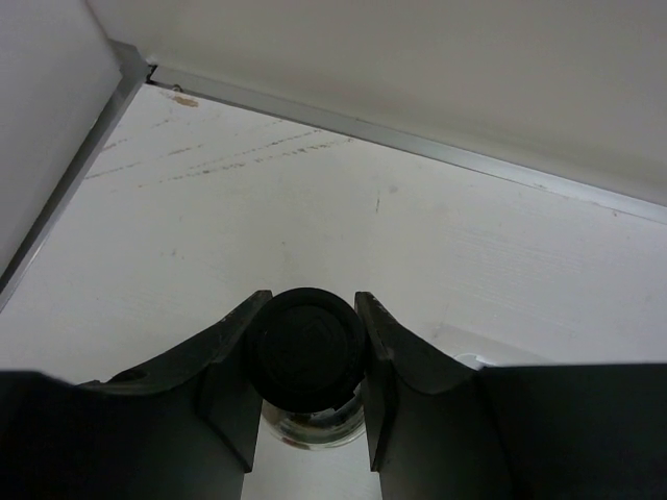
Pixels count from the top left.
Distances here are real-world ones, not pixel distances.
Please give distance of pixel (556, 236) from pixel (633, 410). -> Roughly 40.2 centimetres.
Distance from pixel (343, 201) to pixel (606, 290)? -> Just about 25.3 centimetres.
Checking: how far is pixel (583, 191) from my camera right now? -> Pixel (583, 191) sits about 40.0 centimetres away.
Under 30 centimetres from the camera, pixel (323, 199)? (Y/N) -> N
